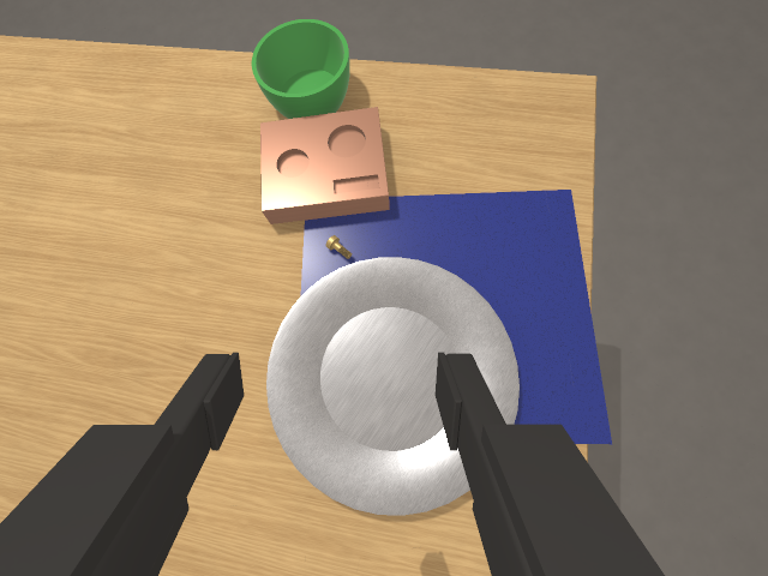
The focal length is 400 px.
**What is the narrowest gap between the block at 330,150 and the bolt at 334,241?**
2.7 centimeters

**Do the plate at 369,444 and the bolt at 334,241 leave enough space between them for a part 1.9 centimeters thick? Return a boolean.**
False

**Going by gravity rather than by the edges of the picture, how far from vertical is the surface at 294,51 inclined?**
13°

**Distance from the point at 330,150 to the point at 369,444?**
30.4 centimeters

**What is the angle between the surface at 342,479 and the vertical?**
81°

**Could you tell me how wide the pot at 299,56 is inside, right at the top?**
9.8 centimeters

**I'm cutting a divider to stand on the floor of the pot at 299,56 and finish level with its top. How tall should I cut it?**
5.5 centimeters

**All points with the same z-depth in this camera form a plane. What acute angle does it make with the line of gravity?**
73°

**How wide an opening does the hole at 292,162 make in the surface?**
3.5 centimeters

